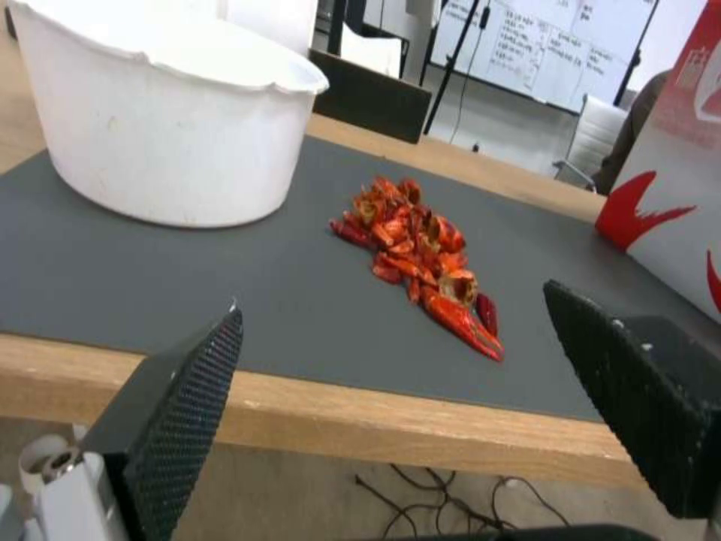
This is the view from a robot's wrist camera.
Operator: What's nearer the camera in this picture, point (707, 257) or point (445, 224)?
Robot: point (445, 224)
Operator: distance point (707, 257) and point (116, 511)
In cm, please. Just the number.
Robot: 63.9
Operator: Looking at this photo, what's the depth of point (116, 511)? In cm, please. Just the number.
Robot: 6.5
